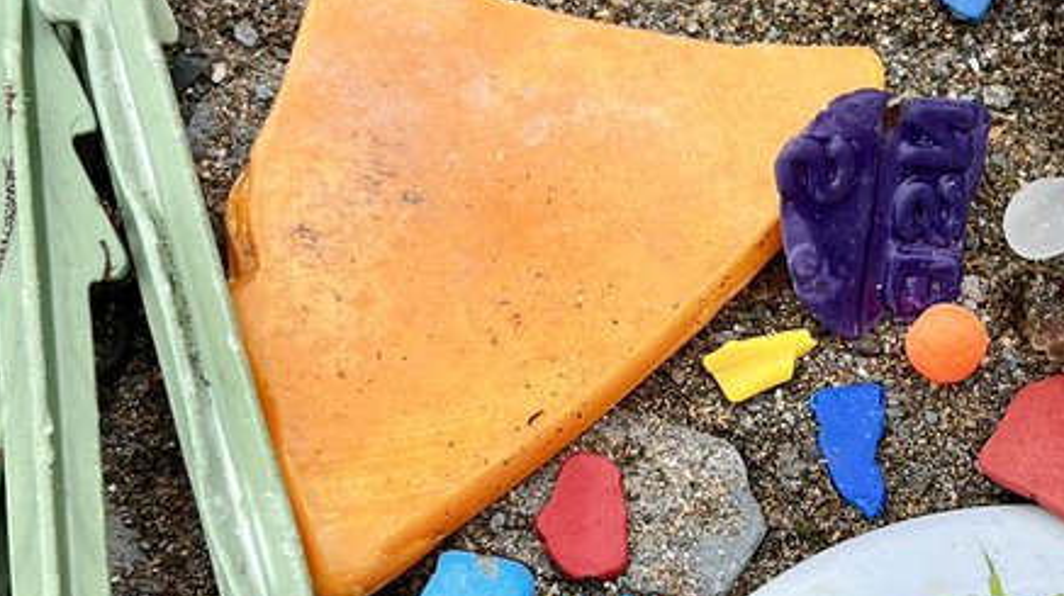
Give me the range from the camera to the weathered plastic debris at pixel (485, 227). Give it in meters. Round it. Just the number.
0.33

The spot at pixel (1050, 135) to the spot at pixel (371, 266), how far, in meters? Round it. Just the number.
0.07

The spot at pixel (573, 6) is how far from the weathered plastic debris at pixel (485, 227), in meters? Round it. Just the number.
0.03

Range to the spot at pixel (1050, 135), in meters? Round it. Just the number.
0.33

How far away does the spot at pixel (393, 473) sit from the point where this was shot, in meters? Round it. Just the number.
0.31

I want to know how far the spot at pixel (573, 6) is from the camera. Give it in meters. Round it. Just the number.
0.34

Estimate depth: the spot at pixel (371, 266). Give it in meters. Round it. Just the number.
0.32

